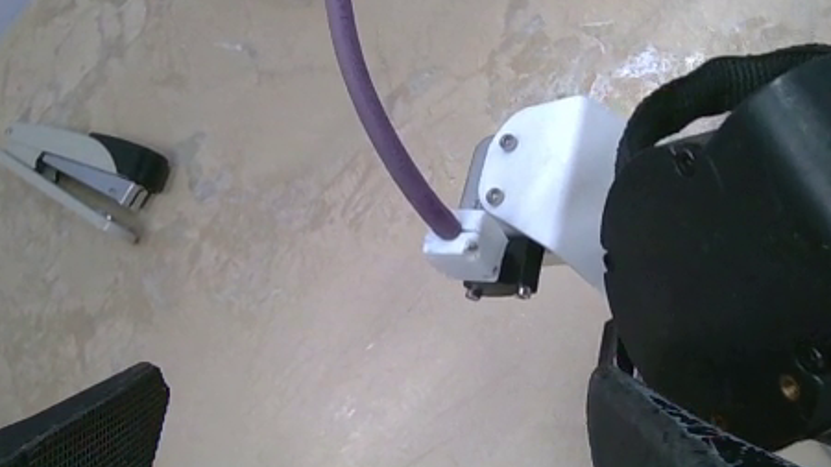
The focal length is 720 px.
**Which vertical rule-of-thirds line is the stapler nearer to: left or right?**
left

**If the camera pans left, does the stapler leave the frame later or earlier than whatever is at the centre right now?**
later

